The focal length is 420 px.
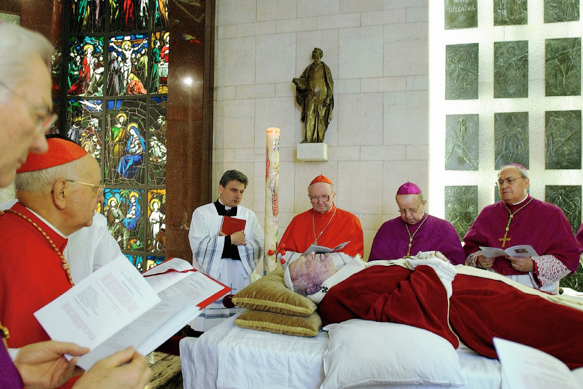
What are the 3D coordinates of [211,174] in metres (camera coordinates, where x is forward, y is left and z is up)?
(6.36, 1.22, 0.31)

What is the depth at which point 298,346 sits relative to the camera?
273 centimetres

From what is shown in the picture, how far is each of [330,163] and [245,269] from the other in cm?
218

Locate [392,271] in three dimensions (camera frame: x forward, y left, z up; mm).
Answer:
(3182, -776, -586)

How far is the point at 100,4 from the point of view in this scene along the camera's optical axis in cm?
683

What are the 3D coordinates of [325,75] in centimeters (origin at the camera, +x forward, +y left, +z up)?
(583, -48, 168)

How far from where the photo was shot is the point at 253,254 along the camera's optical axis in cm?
463

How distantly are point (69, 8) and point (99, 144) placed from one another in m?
2.32

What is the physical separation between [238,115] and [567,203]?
4.79 metres

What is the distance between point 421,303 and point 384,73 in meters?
3.93

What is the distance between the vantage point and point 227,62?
6.50 m

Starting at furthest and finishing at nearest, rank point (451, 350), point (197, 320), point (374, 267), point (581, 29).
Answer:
point (581, 29) → point (197, 320) → point (374, 267) → point (451, 350)

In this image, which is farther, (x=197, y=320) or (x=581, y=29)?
(x=581, y=29)

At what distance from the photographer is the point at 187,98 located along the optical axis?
612cm

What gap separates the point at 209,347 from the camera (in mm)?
2824

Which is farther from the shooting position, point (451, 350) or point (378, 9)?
point (378, 9)

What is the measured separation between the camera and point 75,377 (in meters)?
1.57

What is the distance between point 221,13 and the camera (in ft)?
21.6

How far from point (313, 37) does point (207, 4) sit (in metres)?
1.68

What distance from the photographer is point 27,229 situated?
1.56 m

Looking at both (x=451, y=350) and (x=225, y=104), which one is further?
(x=225, y=104)

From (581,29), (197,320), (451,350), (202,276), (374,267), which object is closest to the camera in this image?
(202,276)

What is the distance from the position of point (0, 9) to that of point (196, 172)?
4.00 metres
